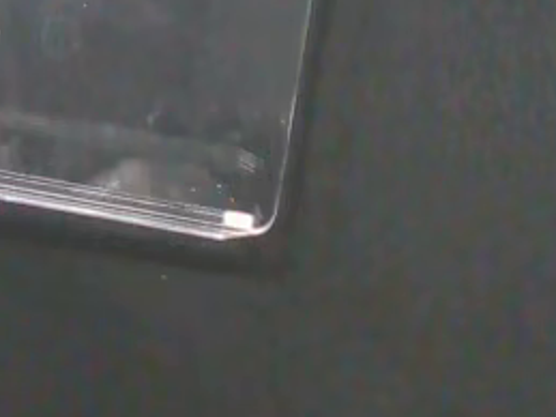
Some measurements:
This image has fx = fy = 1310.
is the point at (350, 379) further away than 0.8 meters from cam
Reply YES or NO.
NO

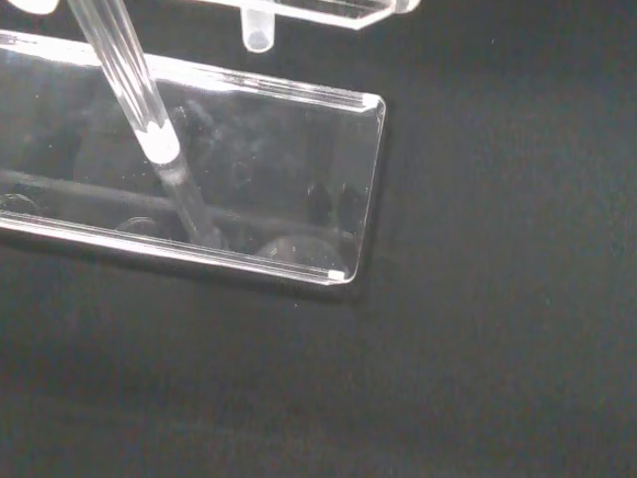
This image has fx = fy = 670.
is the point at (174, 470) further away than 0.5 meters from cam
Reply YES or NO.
NO

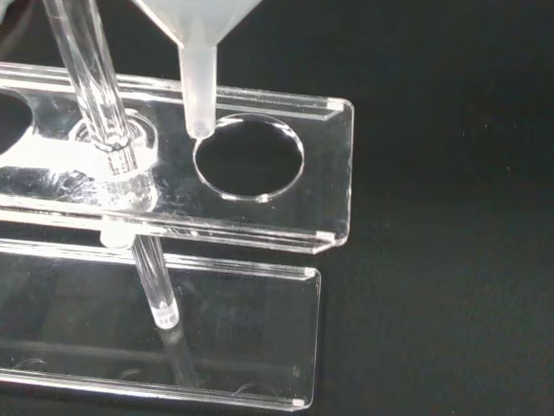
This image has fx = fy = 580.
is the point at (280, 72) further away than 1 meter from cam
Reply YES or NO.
NO

